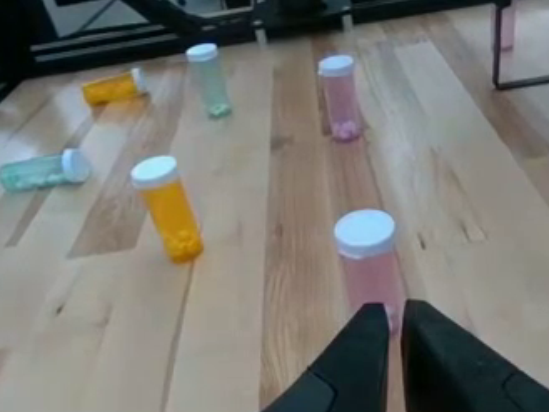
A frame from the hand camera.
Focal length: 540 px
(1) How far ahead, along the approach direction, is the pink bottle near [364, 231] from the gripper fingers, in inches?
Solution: ~4.8 inches
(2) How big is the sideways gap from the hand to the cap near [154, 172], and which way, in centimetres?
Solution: Left: 11.7 centimetres
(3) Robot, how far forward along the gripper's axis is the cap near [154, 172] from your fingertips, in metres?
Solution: ~0.197 metres
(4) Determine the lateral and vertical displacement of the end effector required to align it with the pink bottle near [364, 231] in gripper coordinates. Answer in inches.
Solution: Left: 0.1 inches, then down: 1.0 inches
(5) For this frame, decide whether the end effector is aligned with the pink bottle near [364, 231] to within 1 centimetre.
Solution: No
